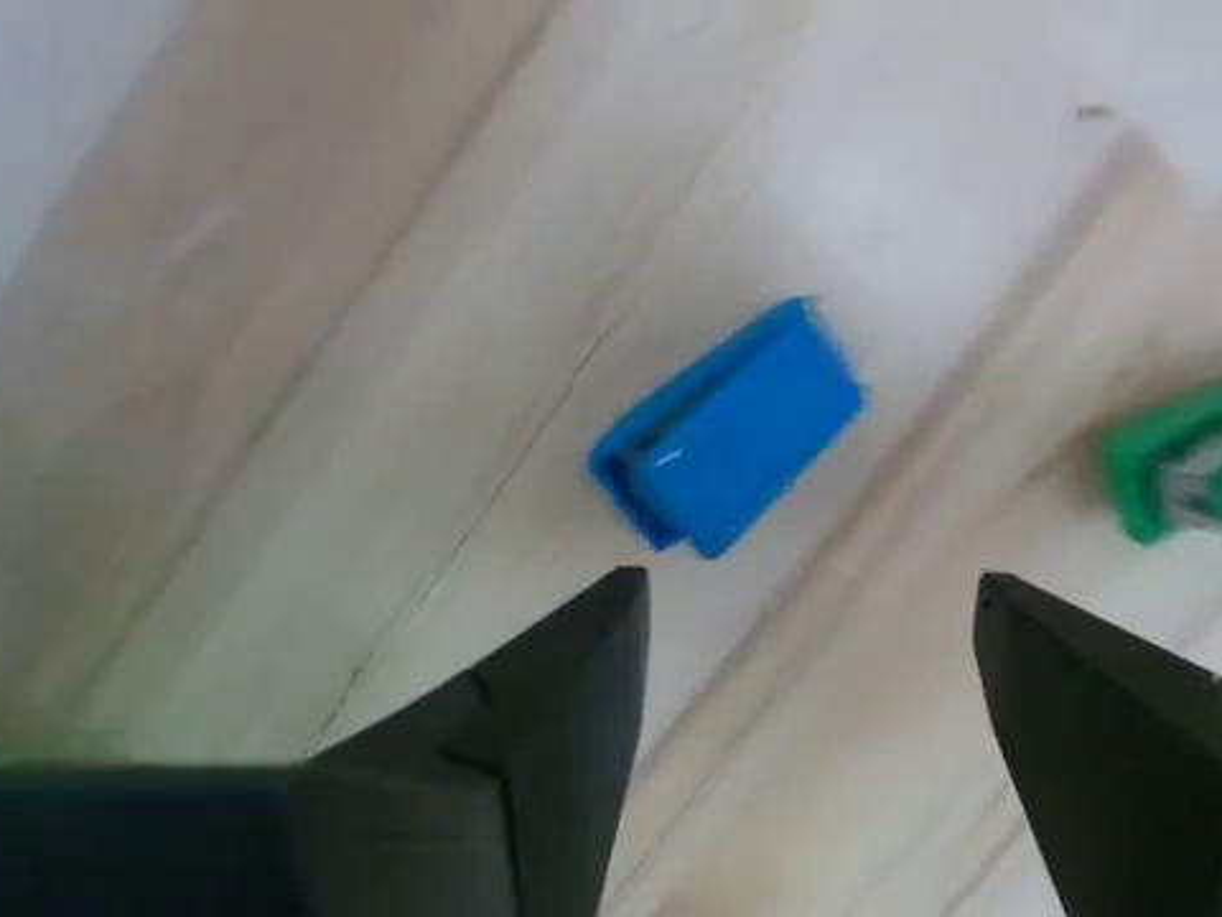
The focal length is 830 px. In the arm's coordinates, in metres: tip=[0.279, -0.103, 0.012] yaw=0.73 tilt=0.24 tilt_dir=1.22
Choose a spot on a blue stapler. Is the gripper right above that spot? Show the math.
Blue stapler: at (703, 454)
Where the gripper would land: (775, 550)
Offset right in the image ≈ -0.014 m
Offset up in the image ≈ 0.020 m
Image right, in the arm's axes = (cos(yaw), sin(yaw)) = (cos(0.73), sin(0.73)) = (0.745, 0.667)
Image up, in the arm's axes = (-sin(yaw), cos(yaw)) = (-0.667, 0.745)
Move = offset right * image right + offset up * image up = -0.014 * (0.745, 0.667) + 0.020 * (-0.667, 0.745) = (-0.024, 0.006) m
New position = tip + move = (0.279, -0.103) + (-0.024, 0.006) = (0.255, -0.097) m
Distance to move = sqrt((-0.024)^2 + 0.006^2) = 0.025 m
Lined up (within 0.02 m)? 0.025 >= 0.02, so no
